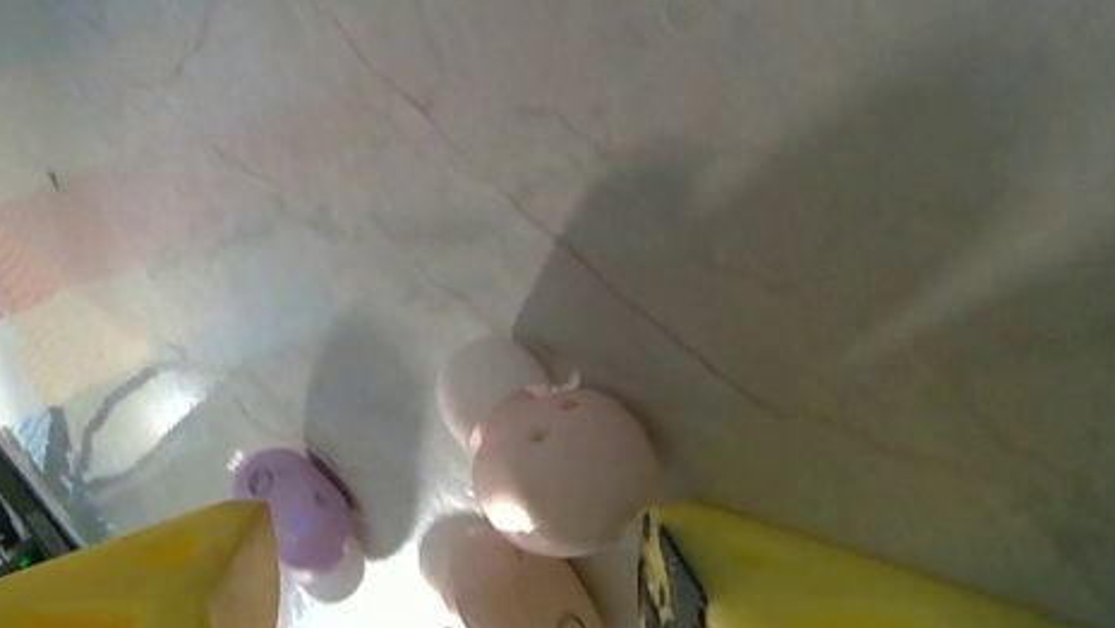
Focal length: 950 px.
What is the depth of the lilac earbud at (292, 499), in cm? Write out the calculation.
Actual size ≈ 2.3 cm
Edge pixels: (261, 454), (342, 570)
Size in pixels = √((342 − 261)² + (570 − 454)²) = 141 px
Distance from the camera = focal length × actual size ÷ size in pixels = 950 × 2.3 ÷ 141 = 15.5 cm
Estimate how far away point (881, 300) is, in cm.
6.9
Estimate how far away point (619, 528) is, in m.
0.09
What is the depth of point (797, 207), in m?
0.07
